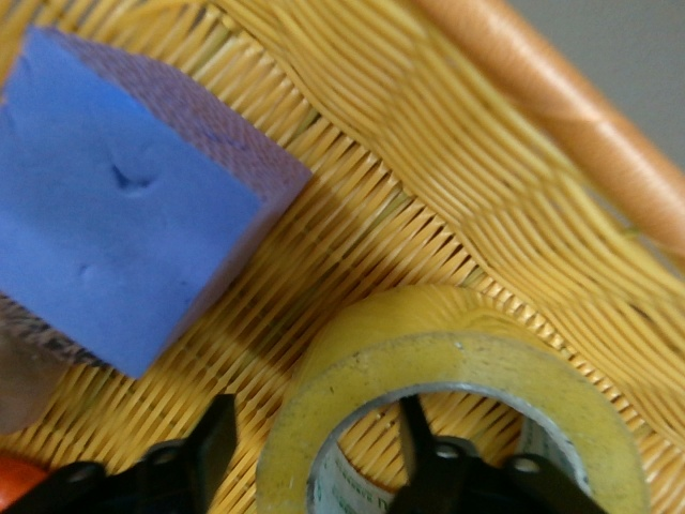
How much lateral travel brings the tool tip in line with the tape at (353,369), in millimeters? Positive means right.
13
